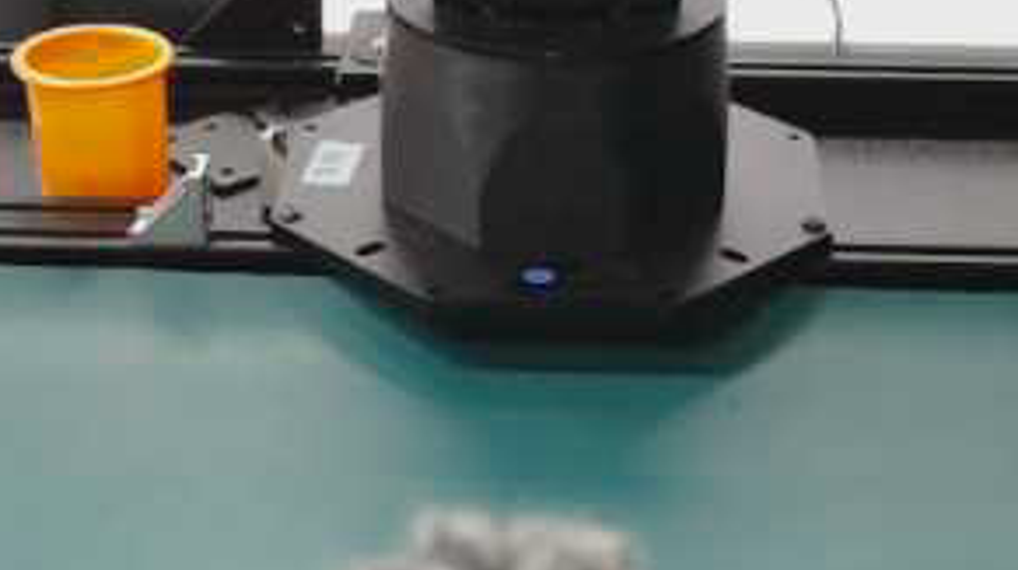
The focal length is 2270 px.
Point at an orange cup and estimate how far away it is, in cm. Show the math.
Position in the image: (96, 106)
Opposite edges: (29, 117), (169, 117)
Apparent span = 169 - 29 = 140 px
Physical span ≈ 5.3 cm
Depth = focal length · physical span / apparent span = 2270 · 5.3 / 140 = 85.9 cm
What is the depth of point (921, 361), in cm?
79.0
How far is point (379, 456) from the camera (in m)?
0.727
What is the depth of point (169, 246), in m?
0.843
